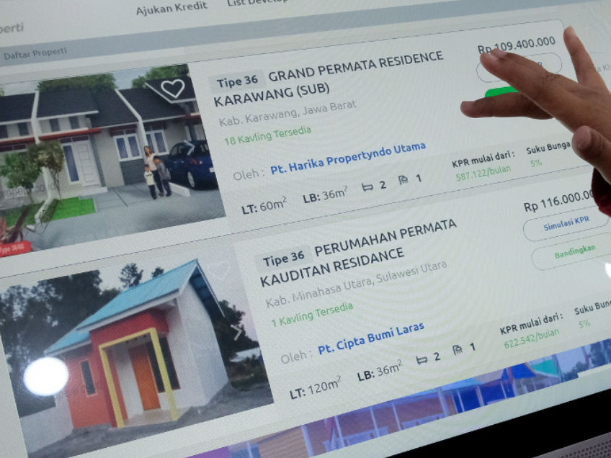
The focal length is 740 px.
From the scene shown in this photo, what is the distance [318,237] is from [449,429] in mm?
188

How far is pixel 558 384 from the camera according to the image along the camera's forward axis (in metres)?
0.60

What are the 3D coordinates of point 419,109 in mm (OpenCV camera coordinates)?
(99, -102, 636)

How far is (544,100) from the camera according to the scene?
0.55 m

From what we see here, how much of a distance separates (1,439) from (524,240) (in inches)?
16.3

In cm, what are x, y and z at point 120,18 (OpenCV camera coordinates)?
(-13, -16, 62)

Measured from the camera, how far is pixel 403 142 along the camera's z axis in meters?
0.63

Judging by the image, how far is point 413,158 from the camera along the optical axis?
0.63m

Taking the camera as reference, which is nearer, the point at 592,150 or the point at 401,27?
the point at 592,150

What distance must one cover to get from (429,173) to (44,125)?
288 millimetres

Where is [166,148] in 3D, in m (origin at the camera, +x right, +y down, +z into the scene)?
(-0.10, -0.06, 0.60)

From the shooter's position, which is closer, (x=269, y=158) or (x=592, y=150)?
(x=592, y=150)

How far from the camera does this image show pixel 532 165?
64cm

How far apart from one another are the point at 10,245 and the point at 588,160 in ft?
1.36

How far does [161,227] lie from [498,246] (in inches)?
10.6

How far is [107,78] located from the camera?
605 mm

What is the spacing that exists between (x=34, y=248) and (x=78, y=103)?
0.11m

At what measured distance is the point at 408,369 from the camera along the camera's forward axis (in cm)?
59

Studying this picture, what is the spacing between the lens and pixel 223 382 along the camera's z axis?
56cm

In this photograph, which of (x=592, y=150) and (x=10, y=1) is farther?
(x=10, y=1)

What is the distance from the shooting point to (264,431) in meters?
0.56
